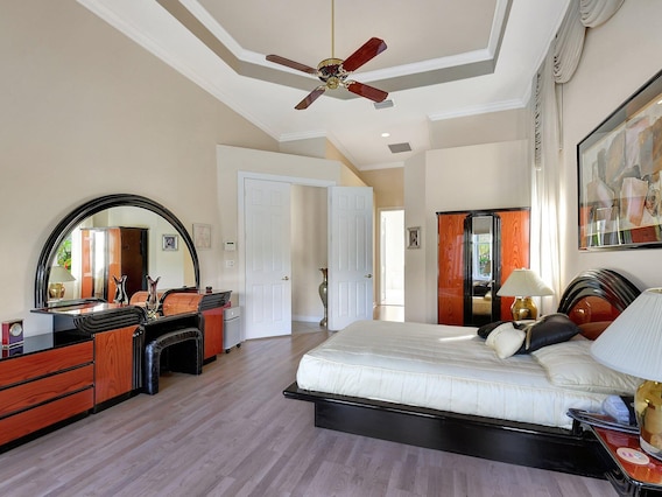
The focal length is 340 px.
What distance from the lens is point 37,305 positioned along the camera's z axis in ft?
8.95

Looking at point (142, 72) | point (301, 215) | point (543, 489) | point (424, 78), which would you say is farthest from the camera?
point (301, 215)

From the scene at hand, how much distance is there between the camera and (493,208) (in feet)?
14.9

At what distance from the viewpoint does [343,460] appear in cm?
219

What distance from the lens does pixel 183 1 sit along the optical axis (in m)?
3.17

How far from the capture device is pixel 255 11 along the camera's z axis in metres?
3.29

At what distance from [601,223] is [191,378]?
3.89 metres

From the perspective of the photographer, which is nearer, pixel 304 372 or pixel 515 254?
pixel 304 372

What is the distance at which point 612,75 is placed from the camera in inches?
89.8

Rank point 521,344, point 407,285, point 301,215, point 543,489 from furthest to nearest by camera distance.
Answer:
point 301,215 → point 407,285 → point 521,344 → point 543,489

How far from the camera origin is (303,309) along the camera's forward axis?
6695mm

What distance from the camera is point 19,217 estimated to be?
2620 mm

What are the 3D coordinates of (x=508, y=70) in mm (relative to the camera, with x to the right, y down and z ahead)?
(2090, -2090, 4043)

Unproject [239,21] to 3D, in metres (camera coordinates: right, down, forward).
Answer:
(-0.93, -2.31, 3.46)

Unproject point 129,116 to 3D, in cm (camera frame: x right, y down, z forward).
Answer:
(-208, -136, 349)

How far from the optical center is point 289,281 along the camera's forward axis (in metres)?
5.53

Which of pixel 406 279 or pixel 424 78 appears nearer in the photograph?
pixel 424 78

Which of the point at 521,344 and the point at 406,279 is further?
the point at 406,279

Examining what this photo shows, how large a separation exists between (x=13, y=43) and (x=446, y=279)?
4826 mm

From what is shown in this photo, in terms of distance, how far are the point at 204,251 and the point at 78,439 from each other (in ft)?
8.27

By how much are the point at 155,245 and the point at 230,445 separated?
237 cm

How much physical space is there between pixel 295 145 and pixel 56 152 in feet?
12.6

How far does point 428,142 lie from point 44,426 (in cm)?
665
